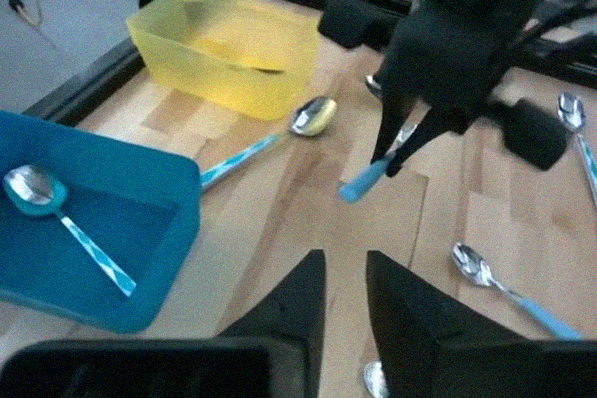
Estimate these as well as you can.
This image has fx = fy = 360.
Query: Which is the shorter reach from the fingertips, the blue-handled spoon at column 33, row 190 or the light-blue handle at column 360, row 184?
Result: the light-blue handle
